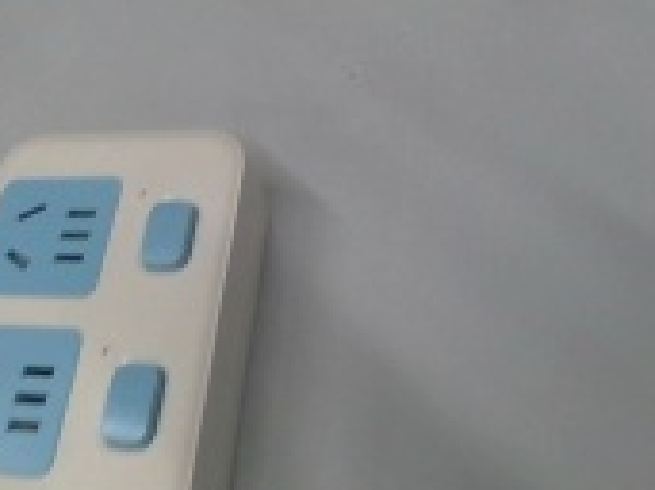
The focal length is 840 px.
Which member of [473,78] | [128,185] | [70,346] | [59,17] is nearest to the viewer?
[70,346]

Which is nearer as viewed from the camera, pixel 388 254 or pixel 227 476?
pixel 227 476

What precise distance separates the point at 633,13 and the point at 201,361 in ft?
0.525

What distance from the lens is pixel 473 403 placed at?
198 millimetres

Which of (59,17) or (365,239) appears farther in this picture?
(59,17)

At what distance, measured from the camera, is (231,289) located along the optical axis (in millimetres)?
197

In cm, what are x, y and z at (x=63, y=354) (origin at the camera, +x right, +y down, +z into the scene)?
(-6.1, 2.5, 18.8)

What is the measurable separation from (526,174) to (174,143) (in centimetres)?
9.3

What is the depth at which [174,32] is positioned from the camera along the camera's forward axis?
274mm

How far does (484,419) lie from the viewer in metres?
0.196

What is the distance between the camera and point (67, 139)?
0.221 m

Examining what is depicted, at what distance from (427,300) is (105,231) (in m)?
0.082

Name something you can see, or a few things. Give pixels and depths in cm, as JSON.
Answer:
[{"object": "strip", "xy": [70, 403], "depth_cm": 18.2}]

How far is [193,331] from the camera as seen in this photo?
0.186 metres

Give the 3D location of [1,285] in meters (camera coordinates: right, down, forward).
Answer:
(-0.080, 0.010, 0.200)

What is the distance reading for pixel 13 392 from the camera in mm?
186

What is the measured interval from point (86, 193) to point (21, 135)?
0.070 metres

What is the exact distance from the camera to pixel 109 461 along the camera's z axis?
17.4 cm
